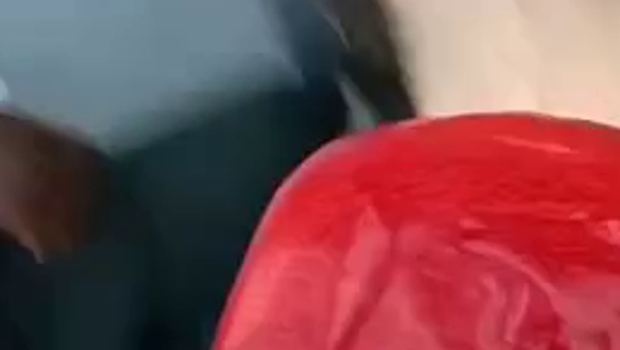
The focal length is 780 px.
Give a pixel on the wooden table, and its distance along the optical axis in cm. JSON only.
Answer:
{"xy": [487, 17], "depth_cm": 32.0}

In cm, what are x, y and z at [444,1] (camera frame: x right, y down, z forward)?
(5.8, -7.3, 33.4)

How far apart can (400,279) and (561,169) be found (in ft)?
0.066

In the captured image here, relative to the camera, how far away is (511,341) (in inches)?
2.73

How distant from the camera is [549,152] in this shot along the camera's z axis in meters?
0.079

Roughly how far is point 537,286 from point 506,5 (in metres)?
0.264

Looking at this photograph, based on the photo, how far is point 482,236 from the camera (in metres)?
0.074

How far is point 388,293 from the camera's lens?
74 millimetres

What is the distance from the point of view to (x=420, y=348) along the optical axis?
0.071 meters

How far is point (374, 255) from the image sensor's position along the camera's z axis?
0.076 metres

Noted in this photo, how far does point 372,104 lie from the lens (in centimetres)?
34.8

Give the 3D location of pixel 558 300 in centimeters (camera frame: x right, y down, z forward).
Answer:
(2.3, 1.2, 6.9)

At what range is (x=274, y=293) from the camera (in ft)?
0.263
